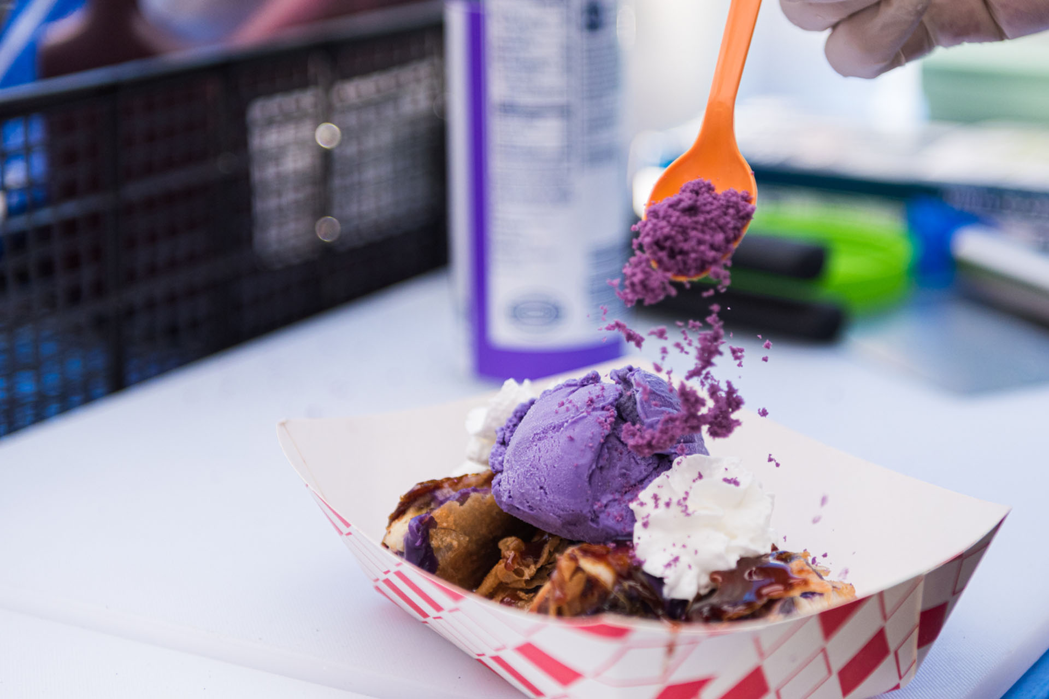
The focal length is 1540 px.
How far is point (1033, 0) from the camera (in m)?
0.45
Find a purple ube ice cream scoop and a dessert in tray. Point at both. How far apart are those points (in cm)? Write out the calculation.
Purple ube ice cream scoop: at (583, 454), depth ≈ 38.5 cm
Dessert in tray: at (605, 514), depth ≈ 38.2 cm
Gap across the image ≈ 1.5 cm
Depth gap = 38.5 - 38.2 = 0.3 cm
Distance = sqrt(gap across the image^2 + depth gap^2) = sqrt(1.5^2 + 0.3^2) = 1.5 cm
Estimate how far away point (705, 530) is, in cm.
36.3
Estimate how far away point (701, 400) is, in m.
0.37
